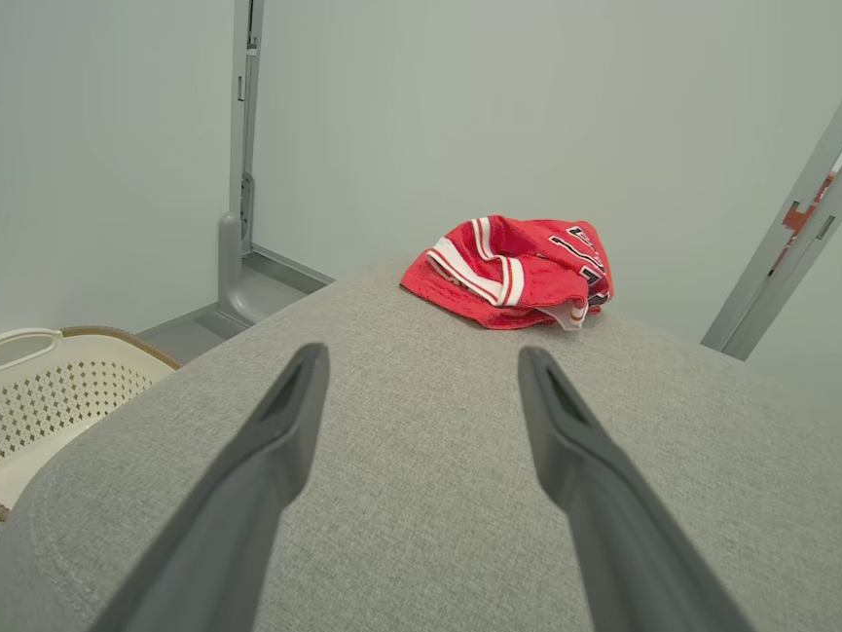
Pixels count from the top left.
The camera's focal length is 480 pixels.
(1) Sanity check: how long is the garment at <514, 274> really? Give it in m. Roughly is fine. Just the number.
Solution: 0.19
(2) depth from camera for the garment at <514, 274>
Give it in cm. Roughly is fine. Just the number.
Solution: 42
